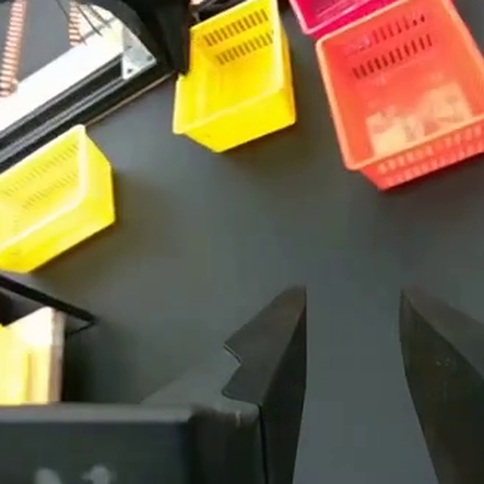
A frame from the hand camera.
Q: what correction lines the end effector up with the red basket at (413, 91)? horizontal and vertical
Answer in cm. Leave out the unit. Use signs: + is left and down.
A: [-7.9, -2.0]
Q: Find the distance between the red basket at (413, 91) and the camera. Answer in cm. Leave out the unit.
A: 41.7
